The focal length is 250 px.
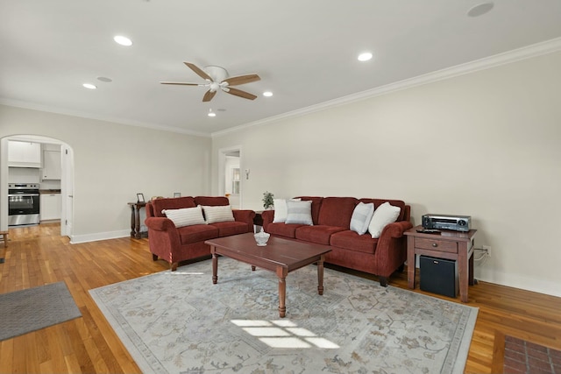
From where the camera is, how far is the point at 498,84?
293 centimetres

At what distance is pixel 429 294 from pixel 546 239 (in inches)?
54.6

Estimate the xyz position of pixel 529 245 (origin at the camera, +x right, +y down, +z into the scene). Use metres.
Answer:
(2.76, 0.65, 2.75)

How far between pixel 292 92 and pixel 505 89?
2.70 metres

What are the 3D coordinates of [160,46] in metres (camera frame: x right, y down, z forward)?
(-1.29, -1.51, 2.67)

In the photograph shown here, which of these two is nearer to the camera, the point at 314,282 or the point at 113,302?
the point at 113,302

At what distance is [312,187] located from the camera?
4781mm

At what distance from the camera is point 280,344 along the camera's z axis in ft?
5.98

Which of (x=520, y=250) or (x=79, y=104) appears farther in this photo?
(x=79, y=104)

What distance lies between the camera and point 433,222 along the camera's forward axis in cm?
299

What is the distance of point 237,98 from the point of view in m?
4.31

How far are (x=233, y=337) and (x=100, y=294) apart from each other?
1.72 meters

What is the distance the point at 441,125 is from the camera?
3.31 m

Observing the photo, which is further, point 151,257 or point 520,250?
point 151,257

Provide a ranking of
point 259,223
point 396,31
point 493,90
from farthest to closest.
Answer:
point 259,223 → point 493,90 → point 396,31

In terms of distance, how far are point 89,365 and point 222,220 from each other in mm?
2774

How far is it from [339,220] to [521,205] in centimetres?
211

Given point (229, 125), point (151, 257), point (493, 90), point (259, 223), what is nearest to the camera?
point (493, 90)

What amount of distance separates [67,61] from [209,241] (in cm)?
278

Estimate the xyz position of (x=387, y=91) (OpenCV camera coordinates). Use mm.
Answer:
(1623, -1456, 3777)

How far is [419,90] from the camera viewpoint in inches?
137

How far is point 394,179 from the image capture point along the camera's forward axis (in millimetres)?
3736

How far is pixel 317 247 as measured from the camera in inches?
110
